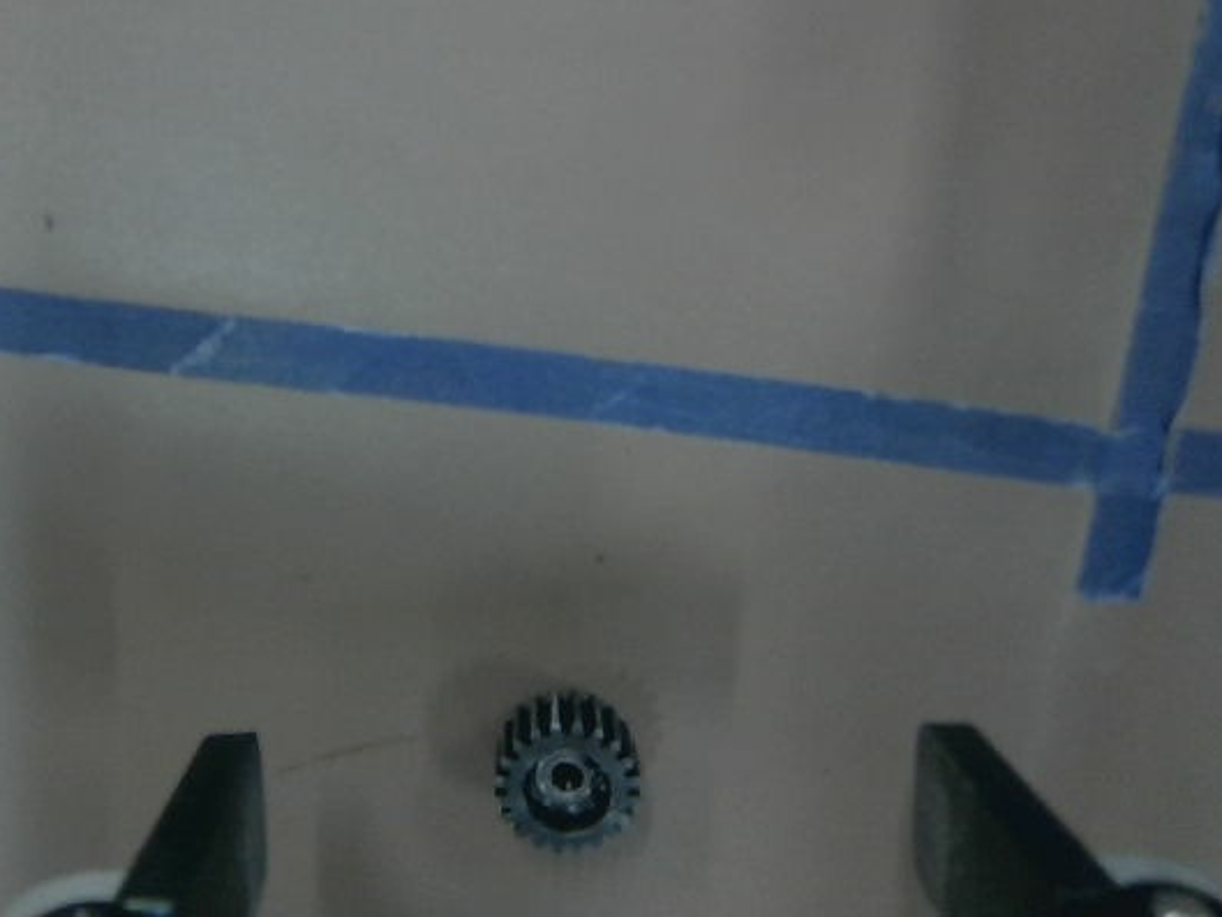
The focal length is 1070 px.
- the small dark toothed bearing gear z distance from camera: 16.2 centimeters.
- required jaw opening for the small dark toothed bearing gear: 2.1 centimeters.
